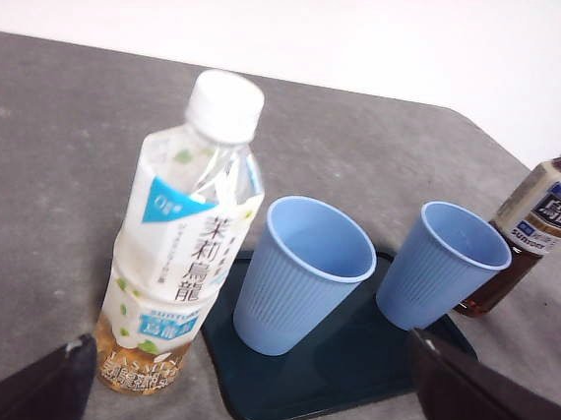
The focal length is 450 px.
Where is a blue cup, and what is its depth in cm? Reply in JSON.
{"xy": [295, 292], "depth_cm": 29.8}
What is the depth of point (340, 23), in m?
0.792
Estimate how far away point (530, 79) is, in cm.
109.5
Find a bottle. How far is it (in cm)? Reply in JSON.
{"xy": [197, 196], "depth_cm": 19.4}
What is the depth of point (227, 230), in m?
0.209
